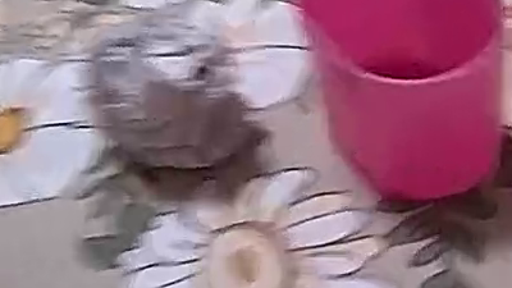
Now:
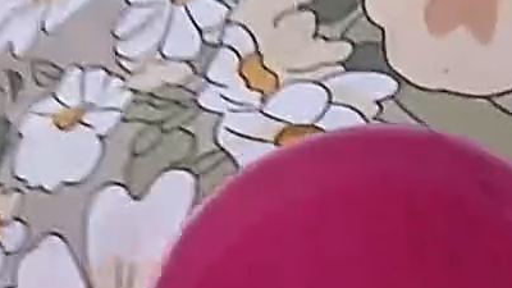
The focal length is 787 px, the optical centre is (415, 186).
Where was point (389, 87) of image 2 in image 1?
out of view
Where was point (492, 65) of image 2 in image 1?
out of view
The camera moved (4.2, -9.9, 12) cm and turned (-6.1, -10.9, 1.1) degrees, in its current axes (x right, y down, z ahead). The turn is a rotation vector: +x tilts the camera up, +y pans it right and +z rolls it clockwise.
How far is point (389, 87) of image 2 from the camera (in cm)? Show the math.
Same point in image 1: out of view, so can't triangulate
Estimated depth ~ 17.3 cm
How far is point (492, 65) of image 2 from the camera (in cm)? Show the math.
Same point in image 1: out of view, so can't triangulate
Estimated depth ~ 17.1 cm
